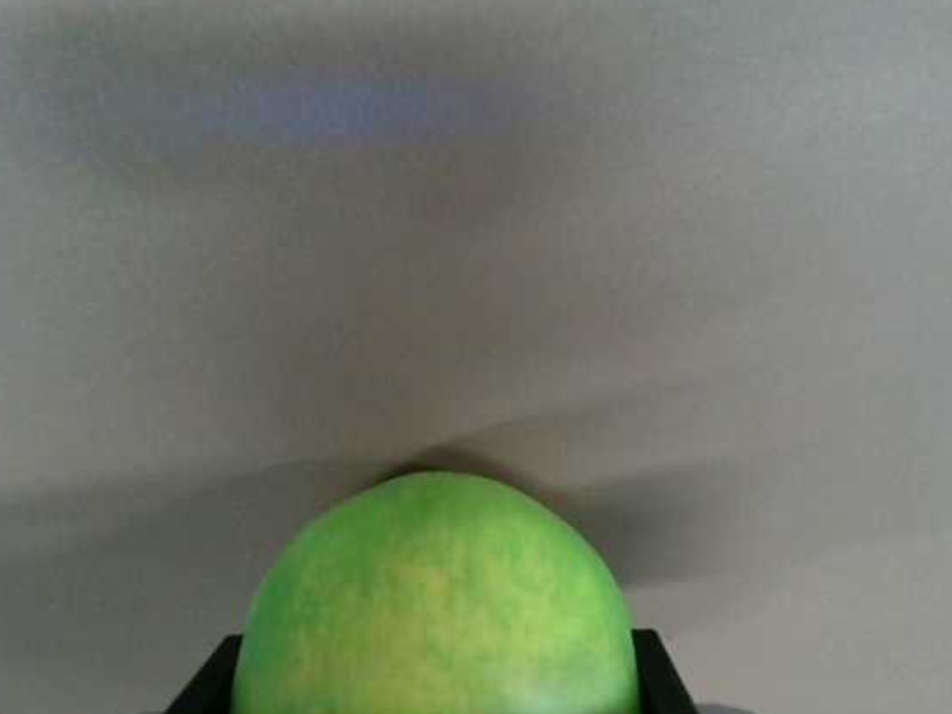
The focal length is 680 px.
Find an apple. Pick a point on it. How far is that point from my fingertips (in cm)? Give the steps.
Where the fingertips would meet: pixel (442, 650), depth: about 16.4 cm
Apple: pixel (438, 655), depth: about 10.6 cm
Ahead = object depth - fingertip depth = 10.6 - 16.4 = -5.8 cm
Right of the fingertips: about 0.3 cm
Down from the fingertips: about -2.0 cm
Total distance = sqrt(ahead^2 + right^2 + down^2) = sqrt((-5.8)^2 + 0.3^2 + (-2.0)^2) = 6.1 cm
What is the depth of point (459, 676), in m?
0.105
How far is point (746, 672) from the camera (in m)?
0.204
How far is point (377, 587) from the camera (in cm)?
11.2
